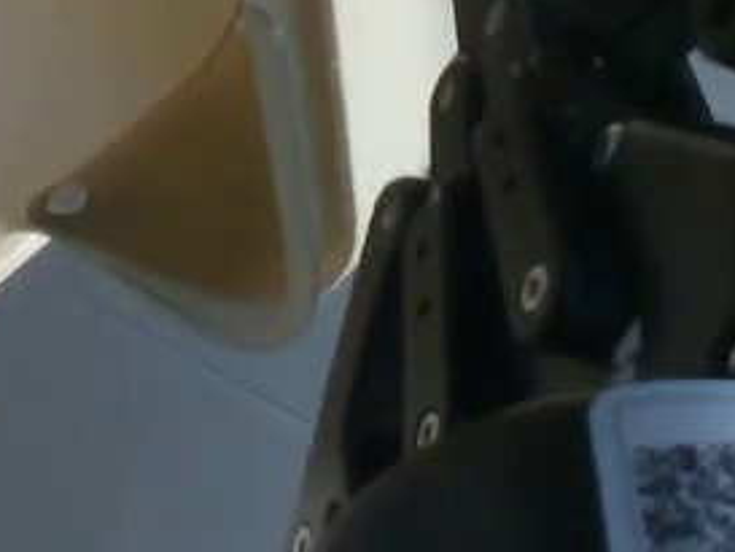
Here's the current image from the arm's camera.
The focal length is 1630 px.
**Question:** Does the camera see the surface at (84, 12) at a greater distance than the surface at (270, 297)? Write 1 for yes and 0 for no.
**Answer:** 1

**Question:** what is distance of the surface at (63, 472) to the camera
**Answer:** around 1.326 m

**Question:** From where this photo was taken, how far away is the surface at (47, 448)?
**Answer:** around 1.335 m

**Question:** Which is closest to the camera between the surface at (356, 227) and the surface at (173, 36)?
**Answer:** the surface at (356, 227)

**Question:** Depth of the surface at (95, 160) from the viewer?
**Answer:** around 0.481 m

